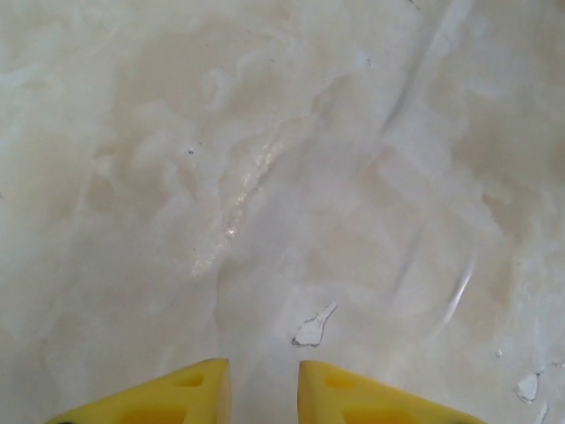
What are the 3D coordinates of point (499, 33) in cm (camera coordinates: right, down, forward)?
(8.0, -6.6, 16.3)

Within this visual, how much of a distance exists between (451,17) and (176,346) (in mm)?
146

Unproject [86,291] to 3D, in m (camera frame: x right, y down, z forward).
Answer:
(-0.048, 0.019, 0.102)

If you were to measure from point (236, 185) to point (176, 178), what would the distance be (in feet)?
0.055

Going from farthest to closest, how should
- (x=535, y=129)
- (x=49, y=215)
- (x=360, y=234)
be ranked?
(x=535, y=129) > (x=360, y=234) > (x=49, y=215)

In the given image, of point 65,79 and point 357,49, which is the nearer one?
point 65,79

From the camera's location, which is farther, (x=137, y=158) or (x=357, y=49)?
(x=357, y=49)

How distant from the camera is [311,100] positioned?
0.437ft

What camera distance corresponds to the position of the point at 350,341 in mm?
118

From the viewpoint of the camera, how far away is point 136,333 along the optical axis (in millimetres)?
103

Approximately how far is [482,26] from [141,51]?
122 mm

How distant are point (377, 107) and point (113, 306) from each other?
99mm

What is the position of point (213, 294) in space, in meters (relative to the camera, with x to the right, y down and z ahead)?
(-0.018, 0.022, 0.111)

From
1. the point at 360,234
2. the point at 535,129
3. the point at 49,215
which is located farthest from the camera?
the point at 535,129

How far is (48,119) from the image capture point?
10.9 cm

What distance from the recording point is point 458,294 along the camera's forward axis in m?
0.132

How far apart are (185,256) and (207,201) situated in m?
0.016

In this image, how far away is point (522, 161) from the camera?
0.497ft

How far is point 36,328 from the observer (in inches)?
3.81

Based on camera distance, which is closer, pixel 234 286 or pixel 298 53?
pixel 234 286

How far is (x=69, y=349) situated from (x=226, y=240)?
47 mm

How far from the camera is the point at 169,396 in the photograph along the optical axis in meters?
0.072

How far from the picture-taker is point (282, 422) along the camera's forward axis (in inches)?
4.25
